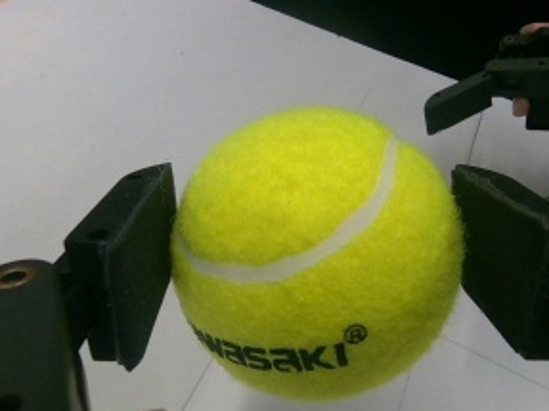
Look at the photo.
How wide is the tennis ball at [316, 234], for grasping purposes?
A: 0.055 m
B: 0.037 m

A: 0.055 m

